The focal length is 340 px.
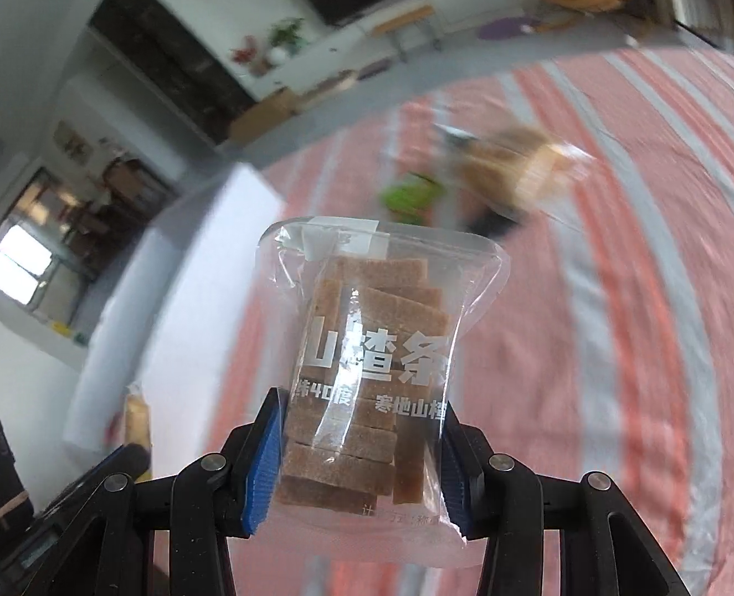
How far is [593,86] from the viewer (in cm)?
29.5

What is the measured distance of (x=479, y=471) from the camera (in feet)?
0.226

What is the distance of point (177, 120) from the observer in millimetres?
3218

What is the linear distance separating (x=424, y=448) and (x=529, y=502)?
34 millimetres

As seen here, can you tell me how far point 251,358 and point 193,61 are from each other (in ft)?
10.999

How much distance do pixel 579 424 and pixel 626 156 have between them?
247 mm

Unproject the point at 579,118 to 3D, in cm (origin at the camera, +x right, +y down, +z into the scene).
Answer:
(23.3, -19.6, 28.2)

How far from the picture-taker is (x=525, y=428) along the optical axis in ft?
0.589

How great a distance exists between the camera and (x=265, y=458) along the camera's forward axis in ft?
0.251

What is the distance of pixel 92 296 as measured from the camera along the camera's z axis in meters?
3.492

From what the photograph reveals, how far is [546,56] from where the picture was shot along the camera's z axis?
4.149 ft

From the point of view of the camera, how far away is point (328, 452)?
0.276 feet

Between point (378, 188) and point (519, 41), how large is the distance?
200.3 centimetres

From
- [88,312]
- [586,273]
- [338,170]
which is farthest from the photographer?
[88,312]

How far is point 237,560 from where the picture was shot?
8.55 inches

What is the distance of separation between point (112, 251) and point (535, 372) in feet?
16.574

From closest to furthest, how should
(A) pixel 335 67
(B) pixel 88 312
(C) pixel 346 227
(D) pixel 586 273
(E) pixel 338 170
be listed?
(C) pixel 346 227
(D) pixel 586 273
(E) pixel 338 170
(A) pixel 335 67
(B) pixel 88 312

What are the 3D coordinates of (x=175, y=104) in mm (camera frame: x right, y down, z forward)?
(-1948, -2025, 2714)

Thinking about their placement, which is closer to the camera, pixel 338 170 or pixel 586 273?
pixel 586 273

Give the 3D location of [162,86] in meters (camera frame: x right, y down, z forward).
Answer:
(-2.031, -2.175, 2.513)

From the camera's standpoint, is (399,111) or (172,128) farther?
(172,128)

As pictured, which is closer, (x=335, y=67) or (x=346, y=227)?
(x=346, y=227)

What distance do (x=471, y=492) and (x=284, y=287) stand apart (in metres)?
0.083
